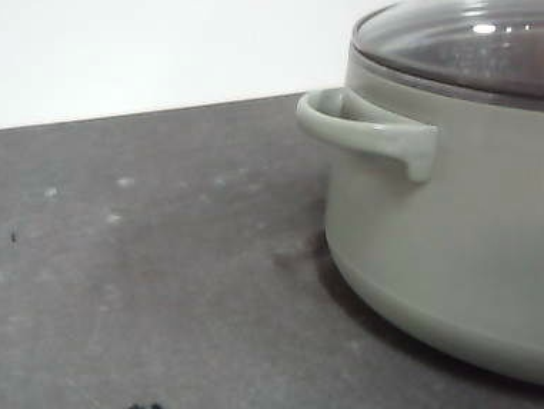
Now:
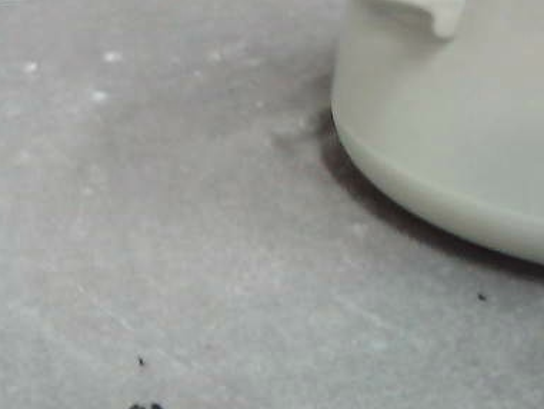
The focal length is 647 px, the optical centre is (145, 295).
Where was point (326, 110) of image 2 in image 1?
[321, 233]
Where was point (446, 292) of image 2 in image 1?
[439, 407]
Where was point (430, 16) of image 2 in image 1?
[405, 164]
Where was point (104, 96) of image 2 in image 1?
[118, 218]
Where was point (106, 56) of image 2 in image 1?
[119, 181]
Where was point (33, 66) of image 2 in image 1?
[53, 191]
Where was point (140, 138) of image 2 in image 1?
[151, 257]
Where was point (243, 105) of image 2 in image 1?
[246, 226]
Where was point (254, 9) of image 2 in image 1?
[255, 137]
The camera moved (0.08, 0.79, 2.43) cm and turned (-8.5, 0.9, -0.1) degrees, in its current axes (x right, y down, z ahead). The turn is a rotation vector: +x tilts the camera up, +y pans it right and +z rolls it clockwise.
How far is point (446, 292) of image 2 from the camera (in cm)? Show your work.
In image 1: (439, 407)
Lens distortion: small
Corrected for the turn = (439, 407) rotated by (8.5, -0.9, 0.1) degrees = (423, 310)
Shift in x = 423 - 446 = -23 px
Pixels from centre = 423 - 145 = 278 px
Depth = (focal length * move right - pixels from centre * move ahead) / shift = (647 * 0.08 - 278 * 2.43) / (-23) = (51.76 - 675.54) / (-23) = -623.78 / (-23) = 27.1 cm
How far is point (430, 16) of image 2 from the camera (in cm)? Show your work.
In image 1: (405, 164)
Lens distortion: small
Corrected for the turn = (405, 164) rotated by (8.5, -0.9, 0.1) degrees = (404, 62)
Shift in y = 62 - 16 = 46 px
Pixels from centre = 62 - 295 = -233 px
Depth = (focal length * move down - pixels from centre * move ahead) / shift = (647 * 0.79 - (-233) * 2.43) / 46 = (511.13 - (-566.19)) / 46 = 1077.32 / 46 = 23.4 cm
